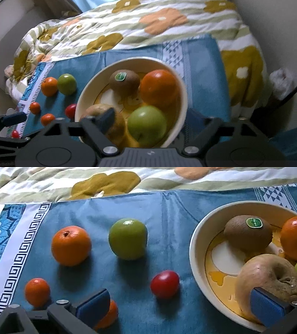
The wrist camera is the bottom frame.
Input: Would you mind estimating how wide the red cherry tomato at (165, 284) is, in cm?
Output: 3.5 centimeters
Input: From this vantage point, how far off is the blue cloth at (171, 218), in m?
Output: 0.342 meters
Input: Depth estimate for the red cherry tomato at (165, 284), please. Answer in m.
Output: 0.242 meters
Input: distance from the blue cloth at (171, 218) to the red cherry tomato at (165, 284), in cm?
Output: 13.0 centimeters
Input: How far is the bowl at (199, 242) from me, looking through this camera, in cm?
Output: 27.5 centimeters
